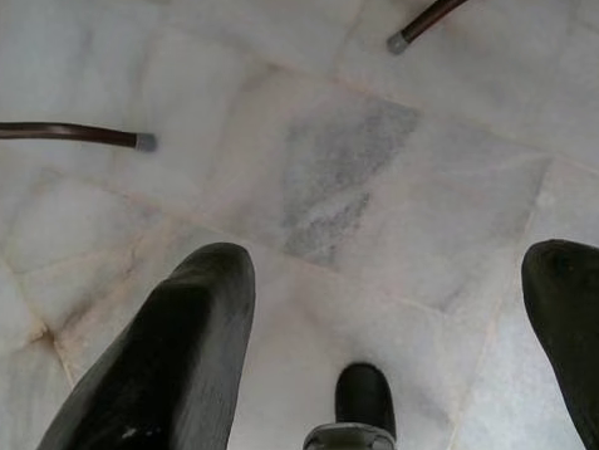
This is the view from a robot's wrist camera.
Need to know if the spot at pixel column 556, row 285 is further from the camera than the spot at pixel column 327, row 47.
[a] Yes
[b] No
[b]
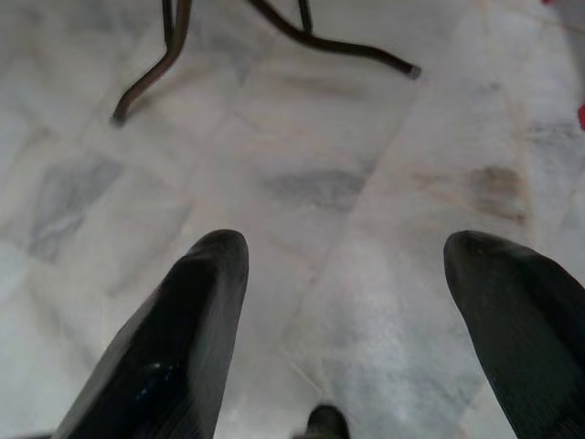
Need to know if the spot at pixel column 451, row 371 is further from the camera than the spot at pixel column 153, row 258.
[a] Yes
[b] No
[b]
